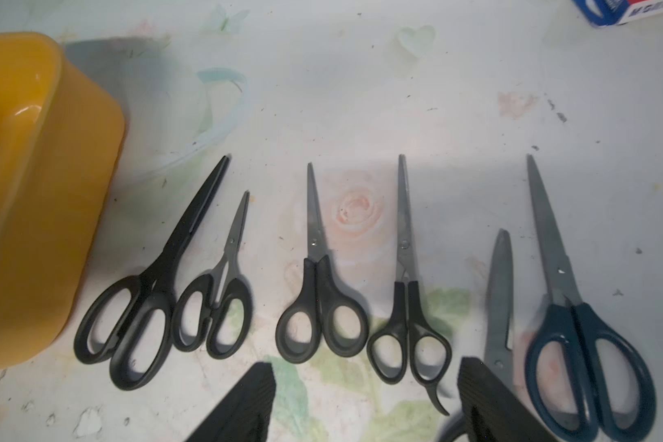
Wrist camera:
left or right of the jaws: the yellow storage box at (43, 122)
Left
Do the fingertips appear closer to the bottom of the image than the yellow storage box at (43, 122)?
Yes
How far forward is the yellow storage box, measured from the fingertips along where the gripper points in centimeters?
12.5 centimetres
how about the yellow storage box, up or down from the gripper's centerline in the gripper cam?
Up
